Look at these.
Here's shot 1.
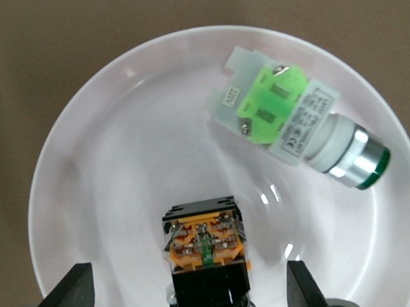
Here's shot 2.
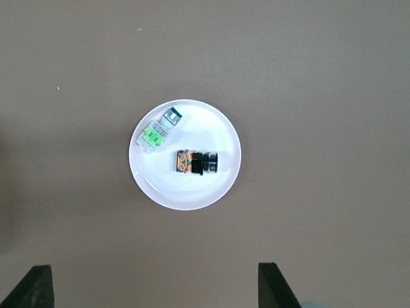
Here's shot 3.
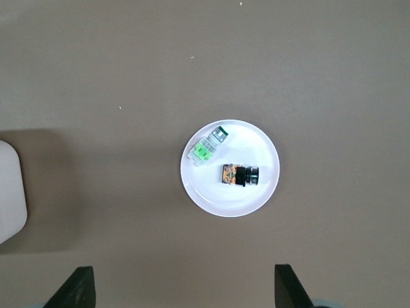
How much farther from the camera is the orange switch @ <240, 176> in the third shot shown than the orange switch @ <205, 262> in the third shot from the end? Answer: 423 mm
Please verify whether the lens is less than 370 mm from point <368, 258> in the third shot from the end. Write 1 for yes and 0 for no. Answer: 1
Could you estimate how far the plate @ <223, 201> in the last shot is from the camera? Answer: 597 mm
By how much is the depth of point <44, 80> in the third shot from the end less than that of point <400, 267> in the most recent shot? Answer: 417 mm
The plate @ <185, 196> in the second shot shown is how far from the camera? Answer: 601 mm
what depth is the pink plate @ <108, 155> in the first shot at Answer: 167 mm
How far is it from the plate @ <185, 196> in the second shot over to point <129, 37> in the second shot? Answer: 282 mm
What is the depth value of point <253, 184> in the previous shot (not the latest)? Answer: 608 mm
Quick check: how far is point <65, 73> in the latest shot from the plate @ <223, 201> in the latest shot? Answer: 398 mm
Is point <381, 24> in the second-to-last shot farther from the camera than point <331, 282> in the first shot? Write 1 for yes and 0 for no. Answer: 1
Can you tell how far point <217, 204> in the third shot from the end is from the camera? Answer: 154 mm
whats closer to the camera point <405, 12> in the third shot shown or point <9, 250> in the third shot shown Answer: point <405, 12> in the third shot shown
